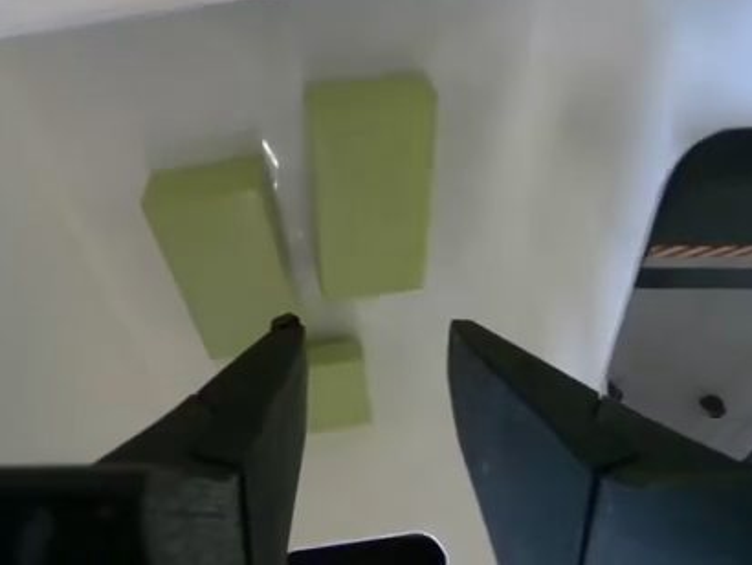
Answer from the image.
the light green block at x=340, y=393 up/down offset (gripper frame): 6 centimetres down
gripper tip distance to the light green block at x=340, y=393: 10 centimetres
